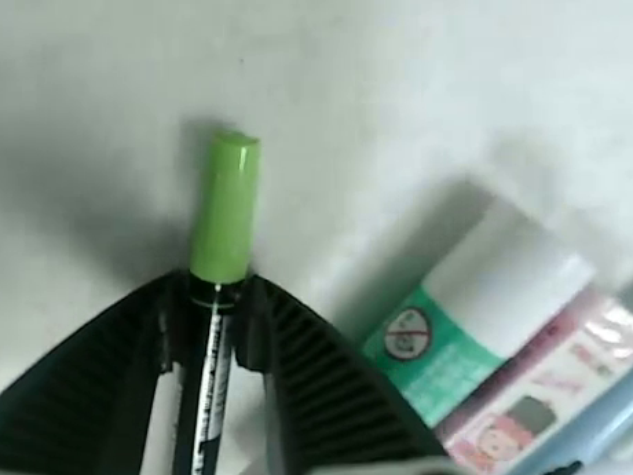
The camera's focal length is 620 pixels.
Hey, how wide's the light green cap?
1.1 cm

Measure longest side of the light green cap.
3.0 cm

distance from camera to the pink packet?
12.9 cm

